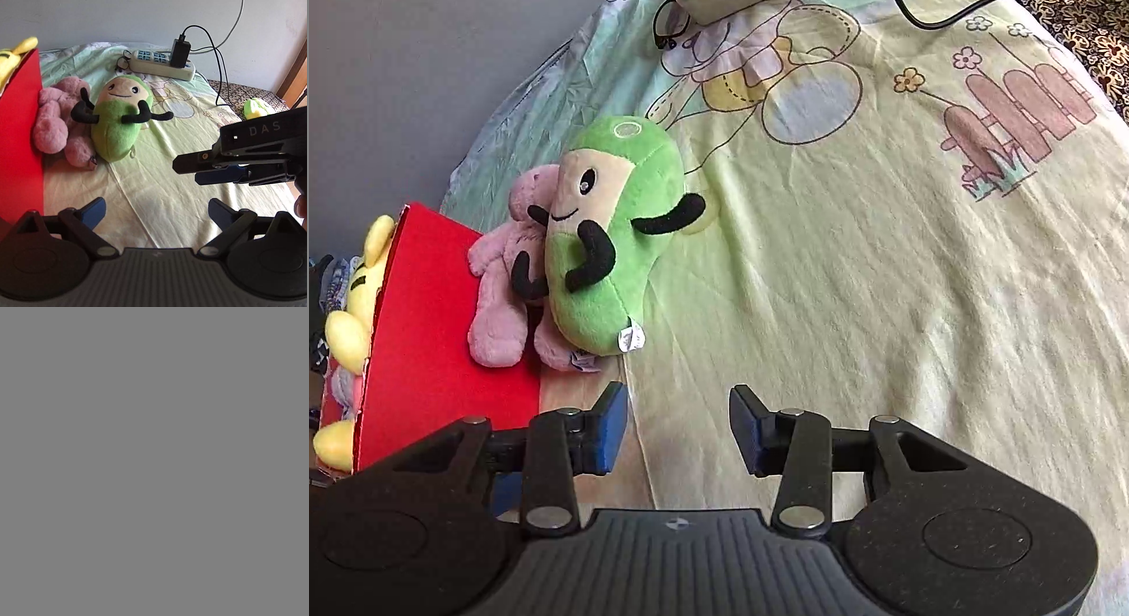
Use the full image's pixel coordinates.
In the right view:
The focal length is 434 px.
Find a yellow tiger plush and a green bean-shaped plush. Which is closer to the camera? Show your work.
Yellow tiger plush: at (357, 291), depth: about 21.9 cm
Green bean-shaped plush: at (610, 245), depth: about 19.4 cm
Compare the depths: 19.4 < 21.9
Closer to the camera: green bean-shaped plush
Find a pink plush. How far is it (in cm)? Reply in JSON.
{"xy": [505, 281], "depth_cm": 26.8}
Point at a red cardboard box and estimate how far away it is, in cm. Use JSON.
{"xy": [441, 328], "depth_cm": 24.7}
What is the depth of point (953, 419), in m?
0.129
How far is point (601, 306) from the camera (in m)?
0.210
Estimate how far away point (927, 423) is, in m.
0.135
